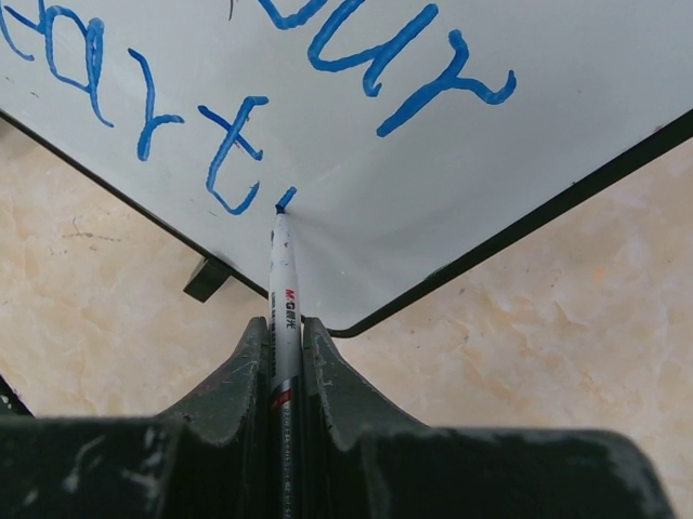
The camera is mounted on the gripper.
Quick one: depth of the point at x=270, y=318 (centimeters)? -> 14.0 centimeters
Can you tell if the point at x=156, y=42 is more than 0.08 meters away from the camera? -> Yes
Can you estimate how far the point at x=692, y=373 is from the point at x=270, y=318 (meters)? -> 0.291 meters
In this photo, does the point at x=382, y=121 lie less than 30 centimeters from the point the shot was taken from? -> Yes
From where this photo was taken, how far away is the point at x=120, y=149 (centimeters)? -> 19.4 centimeters
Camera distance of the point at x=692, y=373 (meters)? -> 0.304 meters
